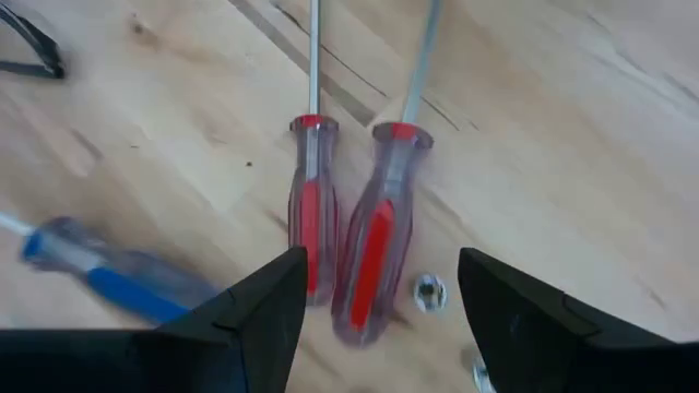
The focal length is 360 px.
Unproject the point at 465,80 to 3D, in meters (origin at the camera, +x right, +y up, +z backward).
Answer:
(0.064, 0.066, -0.194)

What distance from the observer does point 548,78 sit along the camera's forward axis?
0.192 meters

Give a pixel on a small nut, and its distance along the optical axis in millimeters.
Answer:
[428,292], 166 millimeters

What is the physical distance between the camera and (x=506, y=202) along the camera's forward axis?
0.185 meters

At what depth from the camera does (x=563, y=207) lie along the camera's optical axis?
0.183 m

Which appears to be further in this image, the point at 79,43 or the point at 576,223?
the point at 79,43

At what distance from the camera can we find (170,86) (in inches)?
8.05

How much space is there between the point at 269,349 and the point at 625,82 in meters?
0.224

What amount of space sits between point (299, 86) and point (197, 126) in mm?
63

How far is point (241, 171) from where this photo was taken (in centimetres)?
19.6

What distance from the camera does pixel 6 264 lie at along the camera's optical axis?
0.197 metres

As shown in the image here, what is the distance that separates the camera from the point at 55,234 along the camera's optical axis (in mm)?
173

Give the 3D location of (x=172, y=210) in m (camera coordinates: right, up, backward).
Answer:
(-0.100, -0.006, -0.195)

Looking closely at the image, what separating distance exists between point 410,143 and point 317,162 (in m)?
0.046

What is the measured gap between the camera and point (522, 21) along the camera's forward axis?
7.73 inches

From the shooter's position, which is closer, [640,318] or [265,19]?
[640,318]

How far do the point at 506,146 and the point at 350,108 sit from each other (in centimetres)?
8.7

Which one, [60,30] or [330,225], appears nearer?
[330,225]
